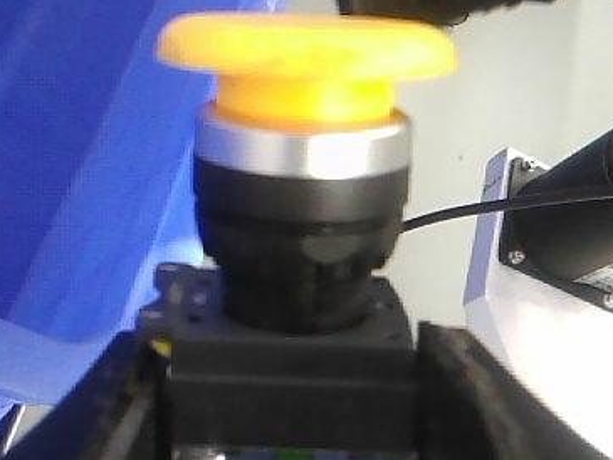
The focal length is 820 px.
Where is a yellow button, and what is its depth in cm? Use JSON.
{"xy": [291, 69], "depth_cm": 9.5}
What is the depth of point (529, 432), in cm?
8.8
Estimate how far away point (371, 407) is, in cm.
10.7
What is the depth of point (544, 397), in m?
0.467
